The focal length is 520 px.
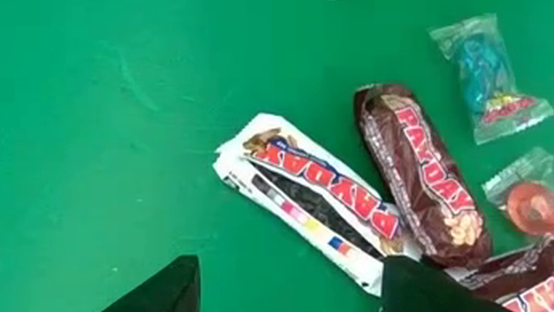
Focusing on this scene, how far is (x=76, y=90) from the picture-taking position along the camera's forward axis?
251 mm

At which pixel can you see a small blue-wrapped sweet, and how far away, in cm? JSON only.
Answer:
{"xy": [482, 71], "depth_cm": 27.9}

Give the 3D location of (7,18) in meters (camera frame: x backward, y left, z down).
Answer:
(-0.258, 0.139, -0.071)

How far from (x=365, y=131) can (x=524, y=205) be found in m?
0.086

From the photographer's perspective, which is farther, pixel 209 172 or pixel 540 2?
pixel 540 2

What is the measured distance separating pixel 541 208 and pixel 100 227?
0.210 m

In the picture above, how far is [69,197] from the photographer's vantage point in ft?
0.763

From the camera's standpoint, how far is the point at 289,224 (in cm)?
23.5

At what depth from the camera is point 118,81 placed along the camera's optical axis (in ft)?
0.840

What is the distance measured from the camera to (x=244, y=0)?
0.928 feet

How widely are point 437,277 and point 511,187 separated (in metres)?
0.191

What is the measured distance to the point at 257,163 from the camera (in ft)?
0.759

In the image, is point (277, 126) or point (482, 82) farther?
point (482, 82)

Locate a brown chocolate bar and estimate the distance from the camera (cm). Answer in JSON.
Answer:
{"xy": [423, 174], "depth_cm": 24.4}

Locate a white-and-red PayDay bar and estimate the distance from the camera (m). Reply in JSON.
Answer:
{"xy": [317, 200], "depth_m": 0.228}

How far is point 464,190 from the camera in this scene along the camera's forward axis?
0.804 ft

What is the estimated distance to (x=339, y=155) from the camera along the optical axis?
0.260m

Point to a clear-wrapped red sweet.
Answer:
[541,209]

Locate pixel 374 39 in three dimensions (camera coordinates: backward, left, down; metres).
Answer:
(-0.287, -0.051, -0.061)

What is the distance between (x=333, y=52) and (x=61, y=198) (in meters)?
0.155

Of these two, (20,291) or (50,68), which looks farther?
(50,68)
